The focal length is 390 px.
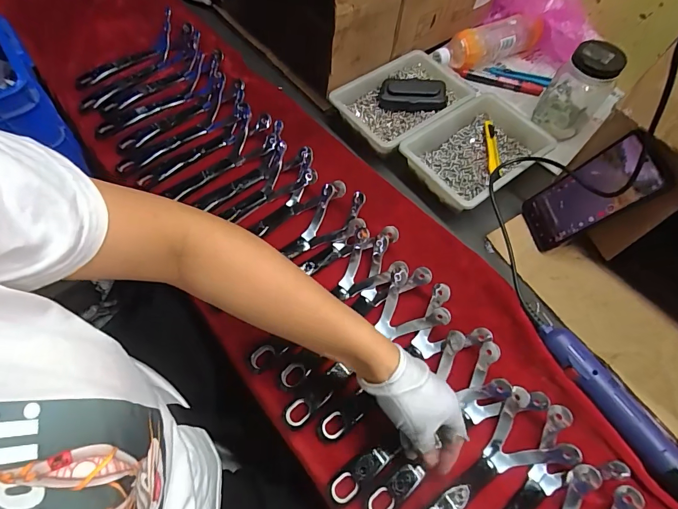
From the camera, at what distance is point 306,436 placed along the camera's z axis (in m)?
0.427

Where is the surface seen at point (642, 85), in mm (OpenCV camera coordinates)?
(319, -178, 405)

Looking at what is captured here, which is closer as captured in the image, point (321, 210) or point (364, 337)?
point (364, 337)

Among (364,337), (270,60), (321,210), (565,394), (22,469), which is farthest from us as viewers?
(270,60)

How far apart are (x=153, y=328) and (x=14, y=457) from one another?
48.5cm

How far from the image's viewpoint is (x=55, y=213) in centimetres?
23.3

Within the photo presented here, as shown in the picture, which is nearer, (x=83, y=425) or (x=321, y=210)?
(x=83, y=425)

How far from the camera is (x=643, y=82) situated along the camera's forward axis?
1.326ft

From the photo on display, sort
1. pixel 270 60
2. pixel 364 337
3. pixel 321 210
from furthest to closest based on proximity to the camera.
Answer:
pixel 270 60 > pixel 321 210 > pixel 364 337

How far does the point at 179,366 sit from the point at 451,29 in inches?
30.16

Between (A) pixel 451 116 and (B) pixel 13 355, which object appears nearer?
(B) pixel 13 355

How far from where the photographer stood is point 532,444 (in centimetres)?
42.2

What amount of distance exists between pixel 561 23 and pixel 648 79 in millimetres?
351

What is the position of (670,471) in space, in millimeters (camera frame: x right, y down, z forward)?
(339, 222, 394)

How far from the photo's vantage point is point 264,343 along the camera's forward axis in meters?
0.474

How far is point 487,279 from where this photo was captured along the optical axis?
1.667ft

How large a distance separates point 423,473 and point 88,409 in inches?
13.19

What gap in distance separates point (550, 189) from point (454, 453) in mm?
366

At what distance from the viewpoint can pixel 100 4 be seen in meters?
0.799

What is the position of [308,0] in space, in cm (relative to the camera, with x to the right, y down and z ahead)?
(-5.7, -47.4, 71.9)

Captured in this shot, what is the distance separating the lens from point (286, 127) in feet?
1.955

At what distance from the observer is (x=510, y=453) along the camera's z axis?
42.0cm

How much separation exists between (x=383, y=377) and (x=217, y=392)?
0.397 m
